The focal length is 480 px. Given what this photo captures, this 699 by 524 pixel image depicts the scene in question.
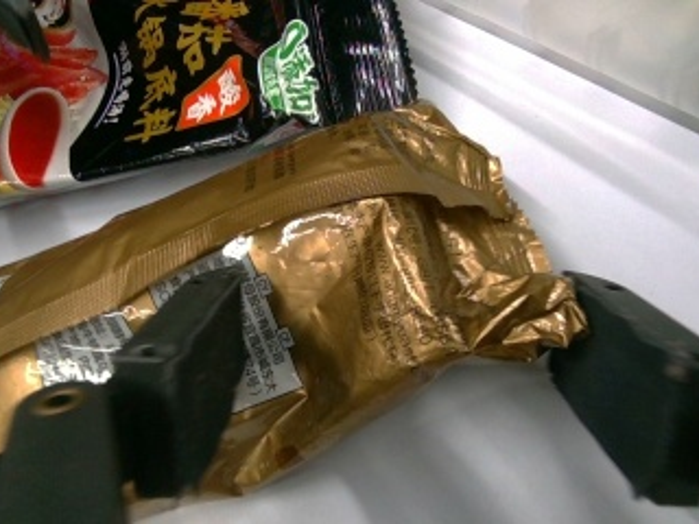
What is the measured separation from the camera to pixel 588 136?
14.0 cm

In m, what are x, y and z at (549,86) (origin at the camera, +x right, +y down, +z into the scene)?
(0.066, -0.058, 0.155)

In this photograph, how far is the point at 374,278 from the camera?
9.6cm

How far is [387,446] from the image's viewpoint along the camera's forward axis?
11.0 cm

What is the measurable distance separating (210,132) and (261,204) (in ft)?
0.207

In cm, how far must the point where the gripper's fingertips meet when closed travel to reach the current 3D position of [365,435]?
3.5

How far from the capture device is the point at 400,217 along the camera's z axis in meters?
0.098

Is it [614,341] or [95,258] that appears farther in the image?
[95,258]

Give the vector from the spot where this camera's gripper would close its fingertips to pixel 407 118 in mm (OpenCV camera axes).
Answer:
(5, -42, 6)

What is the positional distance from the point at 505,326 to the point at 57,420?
65 millimetres

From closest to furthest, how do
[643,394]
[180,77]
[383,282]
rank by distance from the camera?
[643,394] < [383,282] < [180,77]

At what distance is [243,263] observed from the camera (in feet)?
0.329

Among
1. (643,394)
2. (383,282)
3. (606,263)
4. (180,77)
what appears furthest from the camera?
(180,77)

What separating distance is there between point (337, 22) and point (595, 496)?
0.144m

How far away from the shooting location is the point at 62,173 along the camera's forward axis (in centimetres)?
16.3

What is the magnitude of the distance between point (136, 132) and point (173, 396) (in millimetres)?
133

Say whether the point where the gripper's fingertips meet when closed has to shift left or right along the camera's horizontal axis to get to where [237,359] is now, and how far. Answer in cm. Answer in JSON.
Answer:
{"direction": "left", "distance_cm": 2.9}

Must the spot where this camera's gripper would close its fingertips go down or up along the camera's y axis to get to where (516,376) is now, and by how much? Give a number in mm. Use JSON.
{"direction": "down", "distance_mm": 20}

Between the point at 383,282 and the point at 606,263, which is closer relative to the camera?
the point at 383,282

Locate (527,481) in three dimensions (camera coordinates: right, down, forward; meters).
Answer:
(0.037, 0.046, 0.098)

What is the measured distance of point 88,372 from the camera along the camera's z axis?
0.285ft

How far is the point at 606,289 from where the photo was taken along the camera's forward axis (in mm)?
83

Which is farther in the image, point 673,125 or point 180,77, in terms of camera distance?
point 180,77

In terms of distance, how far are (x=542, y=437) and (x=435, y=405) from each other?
0.024m

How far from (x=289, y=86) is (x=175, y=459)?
4.44 inches

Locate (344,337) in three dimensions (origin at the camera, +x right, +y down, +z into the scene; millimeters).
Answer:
(-1, 15, 97)

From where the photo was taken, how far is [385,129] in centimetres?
11.2
